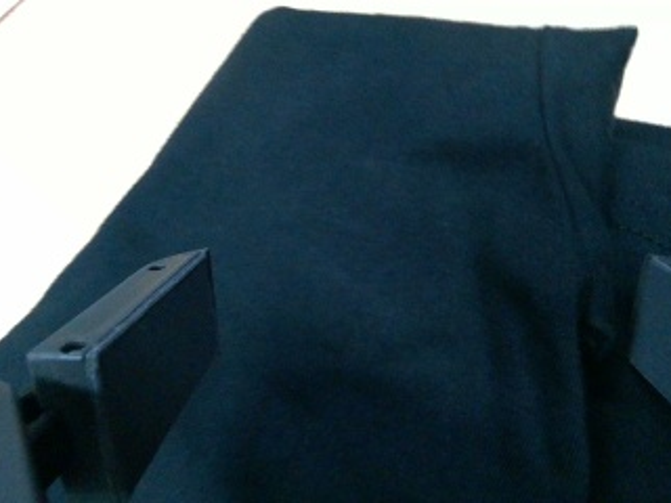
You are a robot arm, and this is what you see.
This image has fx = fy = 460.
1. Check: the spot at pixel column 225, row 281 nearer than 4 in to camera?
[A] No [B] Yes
[A]
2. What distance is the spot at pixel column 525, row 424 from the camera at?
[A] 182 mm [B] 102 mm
[B]
